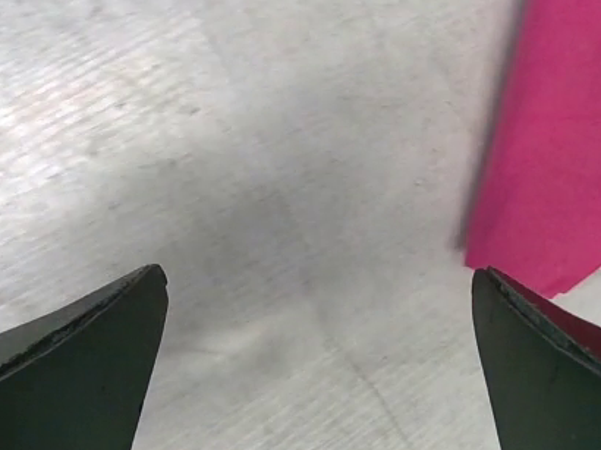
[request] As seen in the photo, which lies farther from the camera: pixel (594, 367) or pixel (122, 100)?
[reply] Pixel (122, 100).
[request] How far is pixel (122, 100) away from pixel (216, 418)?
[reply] 119mm.
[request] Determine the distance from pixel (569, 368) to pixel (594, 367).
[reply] 5mm.
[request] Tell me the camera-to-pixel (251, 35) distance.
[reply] 200mm.
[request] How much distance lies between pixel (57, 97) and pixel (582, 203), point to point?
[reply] 189mm.
